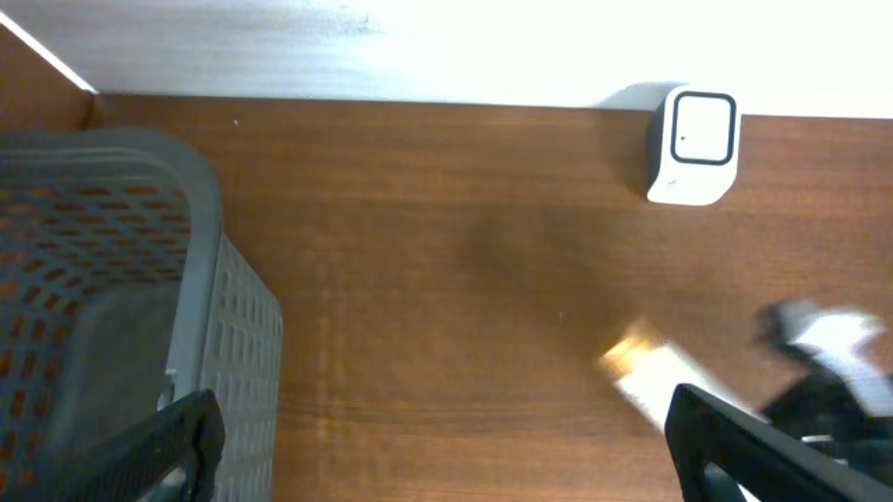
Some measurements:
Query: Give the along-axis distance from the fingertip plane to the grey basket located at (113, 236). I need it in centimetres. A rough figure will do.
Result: About 30 cm.
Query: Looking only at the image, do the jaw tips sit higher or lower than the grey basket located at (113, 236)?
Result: Lower.
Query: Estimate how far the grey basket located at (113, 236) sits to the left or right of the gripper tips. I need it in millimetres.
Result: Left: 300 mm.
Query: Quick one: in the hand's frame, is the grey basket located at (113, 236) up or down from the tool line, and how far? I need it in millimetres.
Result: Down: 91 mm.
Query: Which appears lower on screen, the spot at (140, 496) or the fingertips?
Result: The spot at (140, 496).
